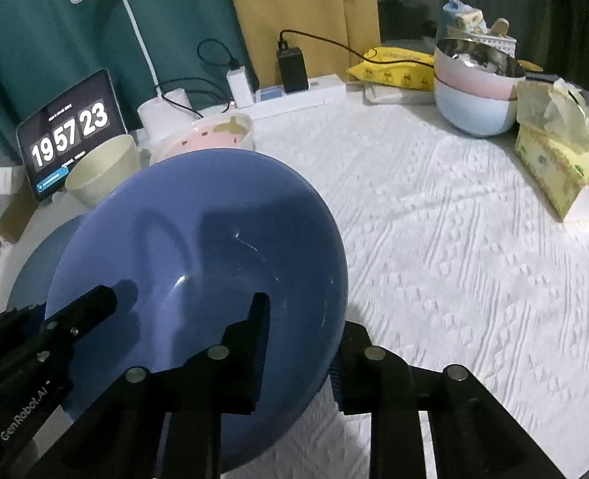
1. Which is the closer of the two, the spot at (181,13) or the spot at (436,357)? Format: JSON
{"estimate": "spot at (436,357)"}
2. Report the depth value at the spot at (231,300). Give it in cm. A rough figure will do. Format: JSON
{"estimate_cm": 18}
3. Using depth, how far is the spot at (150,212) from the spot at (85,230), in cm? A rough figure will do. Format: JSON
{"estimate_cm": 5}
